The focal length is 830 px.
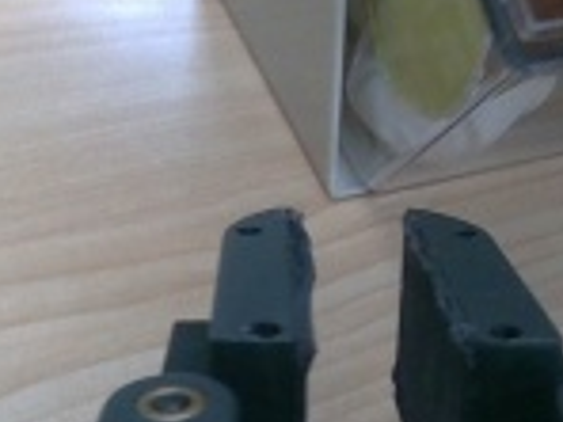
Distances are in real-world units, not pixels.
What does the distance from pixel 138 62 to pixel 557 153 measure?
130 mm

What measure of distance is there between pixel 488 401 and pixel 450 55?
9.7cm

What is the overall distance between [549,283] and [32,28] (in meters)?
0.176

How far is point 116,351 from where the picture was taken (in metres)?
0.191

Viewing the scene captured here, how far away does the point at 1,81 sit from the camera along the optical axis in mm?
251

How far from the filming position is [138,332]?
0.640 ft

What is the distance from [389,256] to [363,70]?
0.049m

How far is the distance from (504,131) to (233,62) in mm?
94

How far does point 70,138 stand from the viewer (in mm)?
237

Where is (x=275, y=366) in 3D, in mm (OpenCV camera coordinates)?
(-1, 16, 81)

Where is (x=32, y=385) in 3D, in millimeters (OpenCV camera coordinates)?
(-56, 39, 184)

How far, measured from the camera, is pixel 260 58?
25.9 cm

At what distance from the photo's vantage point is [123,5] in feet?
0.920

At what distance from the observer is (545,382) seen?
0.264 ft

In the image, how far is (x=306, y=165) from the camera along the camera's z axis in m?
0.237

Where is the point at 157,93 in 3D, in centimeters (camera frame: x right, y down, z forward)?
(-3.7, -3.5, 25.3)

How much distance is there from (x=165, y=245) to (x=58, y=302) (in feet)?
0.101

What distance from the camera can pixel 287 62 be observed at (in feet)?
0.783
